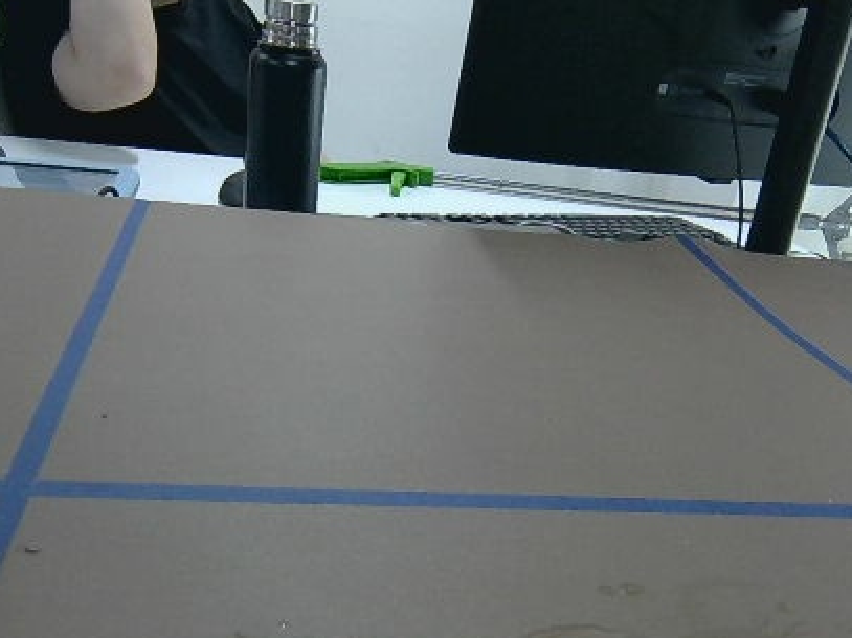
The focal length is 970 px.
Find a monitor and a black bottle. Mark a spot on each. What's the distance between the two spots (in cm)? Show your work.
Monitor: at (601, 65), depth: about 78.9 cm
Black bottle: at (285, 107), depth: about 86.8 cm
Gap in the image plane: about 27.0 cm
Depth gap = 86.8 - 78.9 = 7.9 cm
Total distance = sqrt(gap in the image plane^2 + depth gap^2) = sqrt(27.0^2 + 7.9^2) = 28.1 cm
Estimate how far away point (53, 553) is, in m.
0.29
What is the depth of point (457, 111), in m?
0.78
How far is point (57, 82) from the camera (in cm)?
116.0
